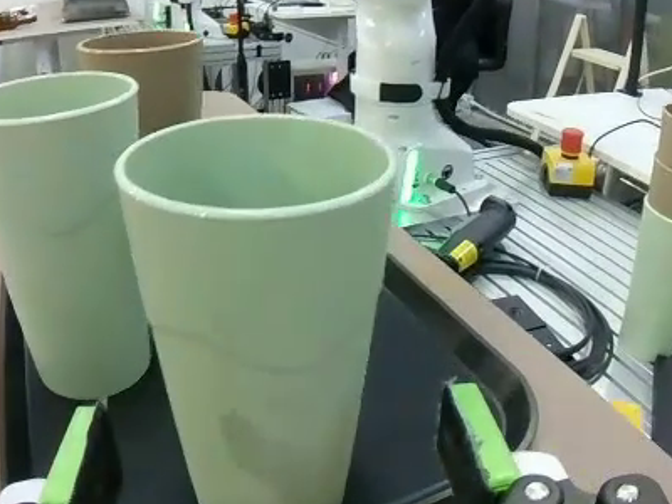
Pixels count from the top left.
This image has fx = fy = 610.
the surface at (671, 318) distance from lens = 0.528 m
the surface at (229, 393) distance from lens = 0.182 m
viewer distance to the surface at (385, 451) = 0.284 m
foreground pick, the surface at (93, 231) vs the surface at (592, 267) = The surface at (93, 231)
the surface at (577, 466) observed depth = 0.276 m
